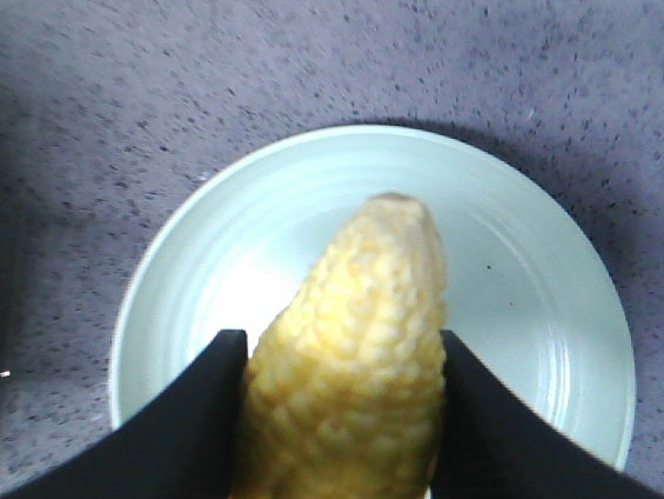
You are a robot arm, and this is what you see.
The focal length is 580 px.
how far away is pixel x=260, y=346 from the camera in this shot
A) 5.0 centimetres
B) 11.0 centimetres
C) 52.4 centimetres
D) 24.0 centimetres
B) 11.0 centimetres
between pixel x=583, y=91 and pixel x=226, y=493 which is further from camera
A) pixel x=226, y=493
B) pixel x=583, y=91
B) pixel x=583, y=91
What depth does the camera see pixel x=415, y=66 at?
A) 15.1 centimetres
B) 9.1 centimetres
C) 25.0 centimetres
C) 25.0 centimetres
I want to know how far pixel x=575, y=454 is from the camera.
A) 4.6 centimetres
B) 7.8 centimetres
B) 7.8 centimetres
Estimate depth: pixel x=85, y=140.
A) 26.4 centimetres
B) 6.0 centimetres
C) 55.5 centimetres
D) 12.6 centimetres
A) 26.4 centimetres
